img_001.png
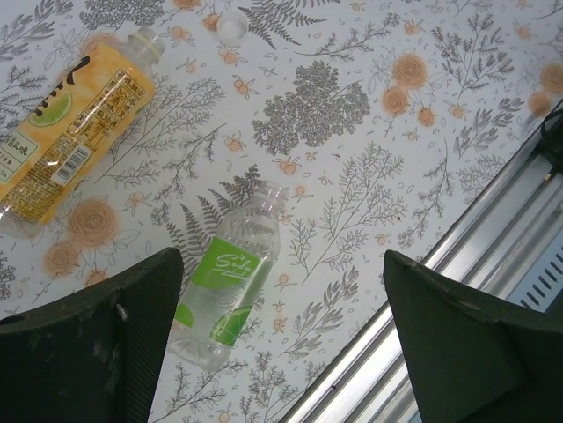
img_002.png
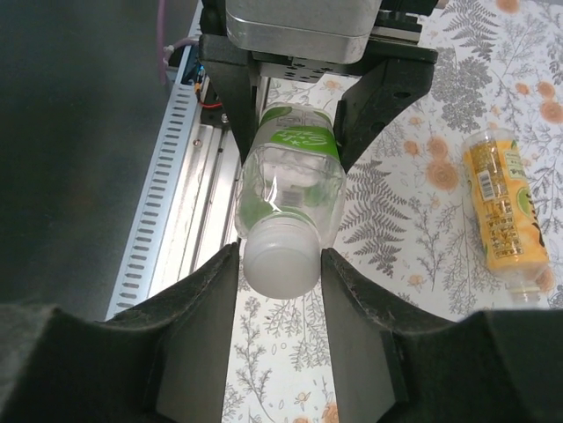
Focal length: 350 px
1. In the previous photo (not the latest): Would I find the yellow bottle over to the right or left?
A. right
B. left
B. left
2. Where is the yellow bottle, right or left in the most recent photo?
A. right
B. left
A. right
